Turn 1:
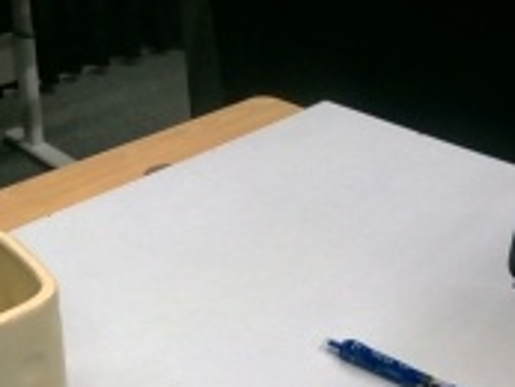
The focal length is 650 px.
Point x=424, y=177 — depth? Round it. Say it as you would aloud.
sixty-five centimetres
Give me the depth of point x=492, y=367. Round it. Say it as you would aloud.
forty-two centimetres
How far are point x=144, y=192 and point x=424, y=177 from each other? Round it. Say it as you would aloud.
twenty-seven centimetres
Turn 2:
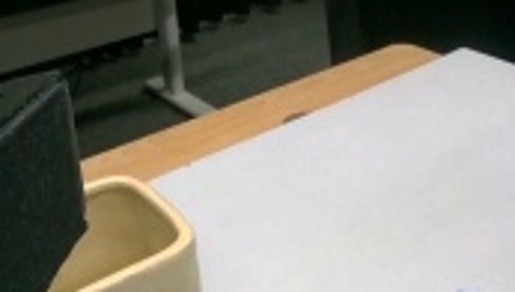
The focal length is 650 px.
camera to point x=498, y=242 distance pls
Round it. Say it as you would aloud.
forty-five centimetres
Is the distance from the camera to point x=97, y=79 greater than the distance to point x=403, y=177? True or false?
true
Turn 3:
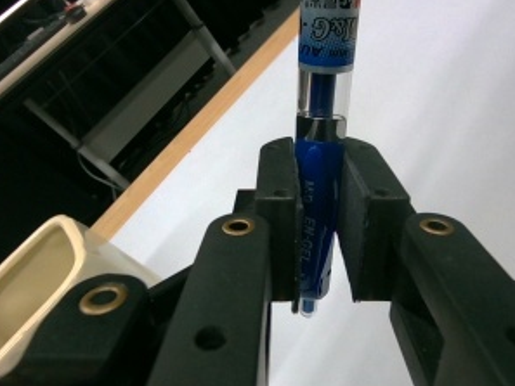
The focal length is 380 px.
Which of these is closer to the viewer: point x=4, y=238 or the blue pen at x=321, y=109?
the blue pen at x=321, y=109
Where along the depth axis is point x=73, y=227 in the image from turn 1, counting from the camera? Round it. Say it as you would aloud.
fifty-two centimetres
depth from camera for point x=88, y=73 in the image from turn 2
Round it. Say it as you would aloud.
two hundred thirty-four centimetres
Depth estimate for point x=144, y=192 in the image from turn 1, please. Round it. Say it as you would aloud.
fifty-eight centimetres
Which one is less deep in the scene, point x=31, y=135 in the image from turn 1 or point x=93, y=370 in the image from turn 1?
point x=93, y=370 in the image from turn 1
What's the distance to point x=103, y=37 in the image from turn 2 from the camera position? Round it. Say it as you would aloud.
one hundred ninety-three centimetres
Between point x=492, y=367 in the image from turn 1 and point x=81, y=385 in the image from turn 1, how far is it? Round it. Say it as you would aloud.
twenty-five centimetres
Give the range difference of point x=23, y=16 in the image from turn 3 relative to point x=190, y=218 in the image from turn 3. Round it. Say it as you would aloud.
one hundred two centimetres
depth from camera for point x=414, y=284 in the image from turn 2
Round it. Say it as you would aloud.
forty-two centimetres
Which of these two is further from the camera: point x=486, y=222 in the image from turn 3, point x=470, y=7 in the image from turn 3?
point x=470, y=7 in the image from turn 3
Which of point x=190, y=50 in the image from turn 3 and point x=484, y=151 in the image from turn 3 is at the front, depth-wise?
point x=484, y=151 in the image from turn 3
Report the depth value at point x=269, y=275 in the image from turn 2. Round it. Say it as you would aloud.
forty-four centimetres
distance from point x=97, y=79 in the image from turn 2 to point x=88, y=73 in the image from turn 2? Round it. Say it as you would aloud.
seven centimetres
